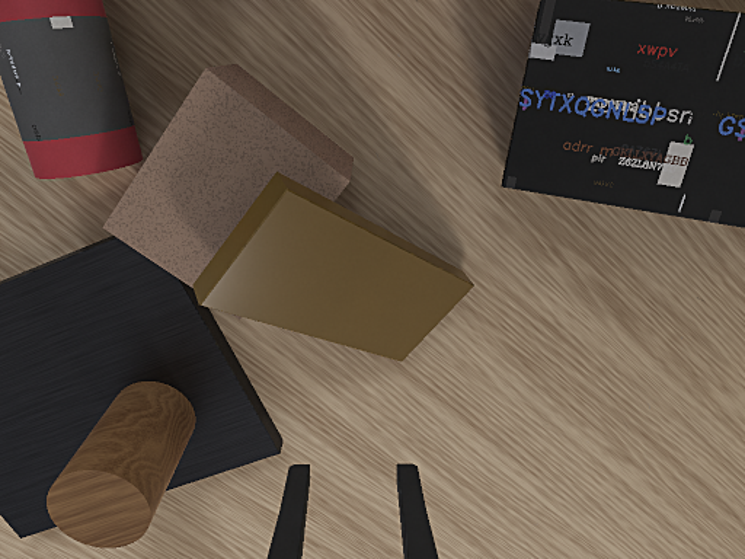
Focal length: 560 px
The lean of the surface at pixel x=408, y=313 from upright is 57 degrees.
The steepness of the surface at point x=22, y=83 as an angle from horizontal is 15 degrees.
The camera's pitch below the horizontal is 67 degrees.
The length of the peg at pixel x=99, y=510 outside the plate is 3 in.
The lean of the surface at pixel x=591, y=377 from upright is 90 degrees.
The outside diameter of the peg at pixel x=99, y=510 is 2 in.
